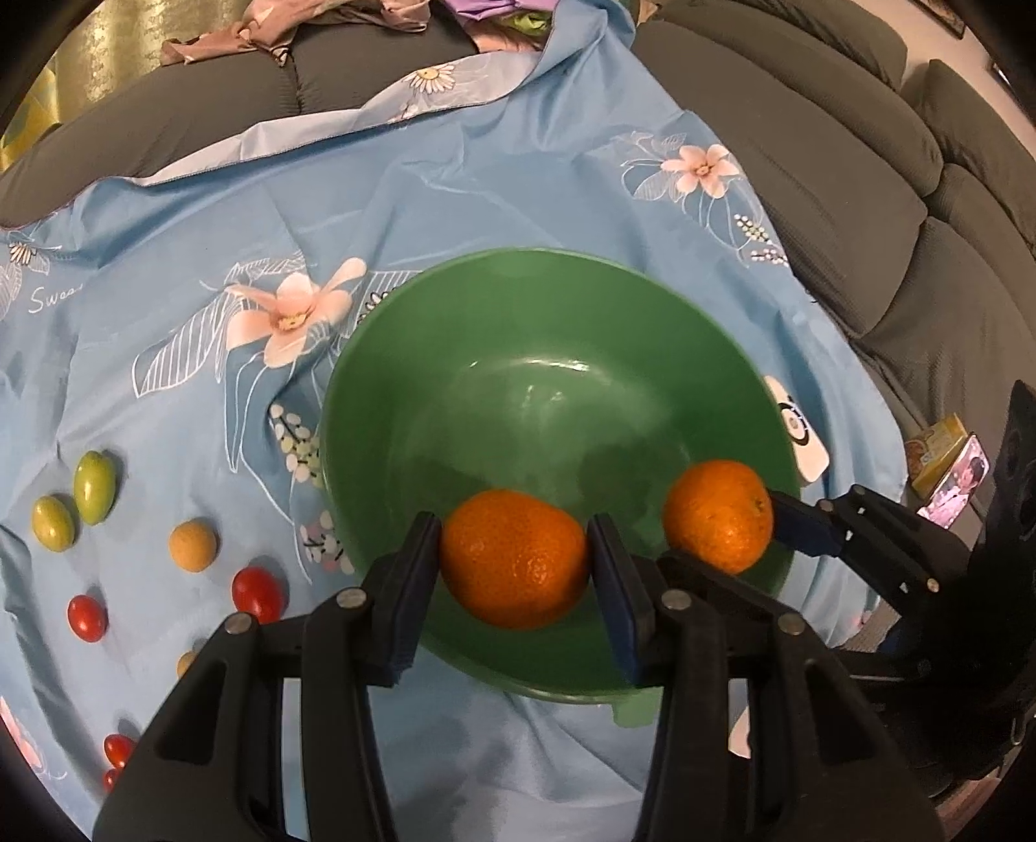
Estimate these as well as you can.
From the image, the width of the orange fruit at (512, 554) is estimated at 41mm.
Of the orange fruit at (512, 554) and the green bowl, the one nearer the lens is the orange fruit.
